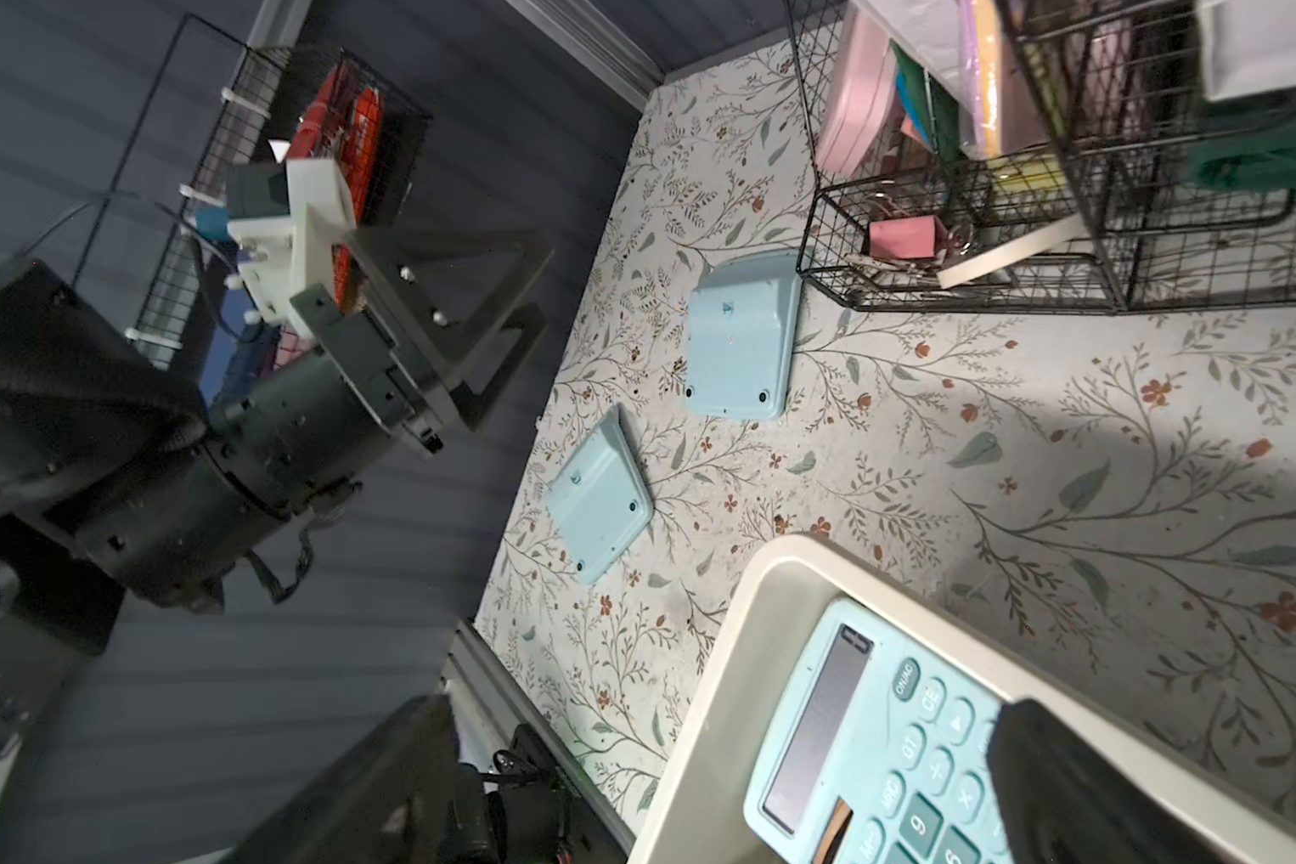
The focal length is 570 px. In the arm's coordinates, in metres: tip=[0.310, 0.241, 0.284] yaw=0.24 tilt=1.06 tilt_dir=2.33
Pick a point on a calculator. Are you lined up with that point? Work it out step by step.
Calculator: pixel (868, 792)
Where the gripper would land, going straight down: (1097, 682)
Offset right in the image ~ -0.076 m
Offset up in the image ~ -0.040 m
Image right, in the arm's axes = (cos(yaw), sin(yaw)) = (cos(0.24), sin(0.24)) = (0.971, 0.238)
Image up, in the arm's axes = (-sin(yaw), cos(yaw)) = (-0.238, 0.971)
Move = offset right * image right + offset up * image up = -0.076 * (0.971, 0.238) + (-0.040) * (-0.238, 0.971) = (-0.064, -0.057) m
Target = tip + move = (0.310, 0.241) + (-0.064, -0.057) = (0.246, 0.184) m
Distance to move = sqrt((-0.064)**2 + (-0.057)**2) = 0.086 m
Lined up (within 0.02 m)? 0.086 >= 0.02, so no
